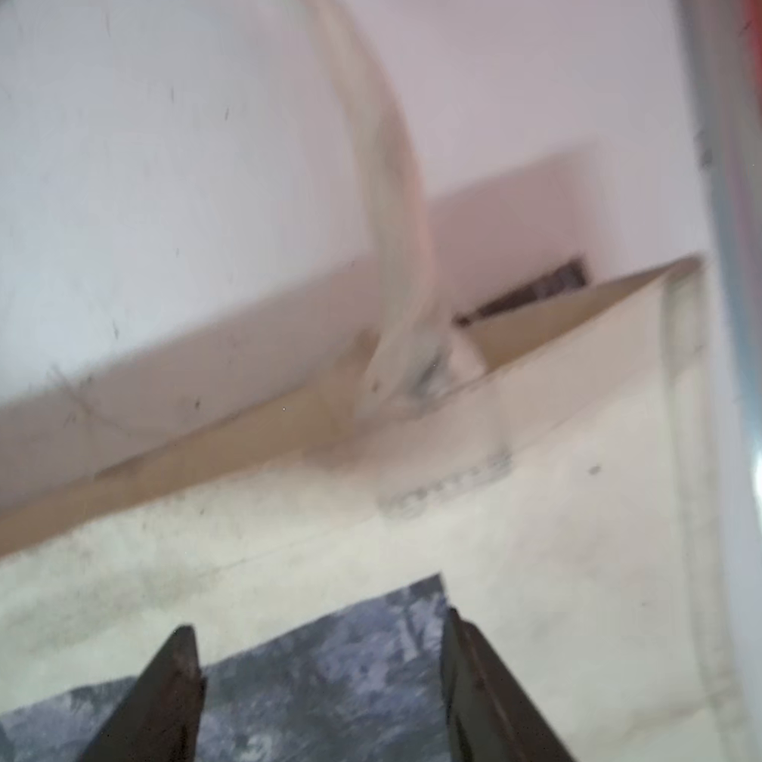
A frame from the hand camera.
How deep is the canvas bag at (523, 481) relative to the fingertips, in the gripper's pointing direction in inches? Around 2.4 in
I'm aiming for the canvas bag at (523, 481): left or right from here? Right
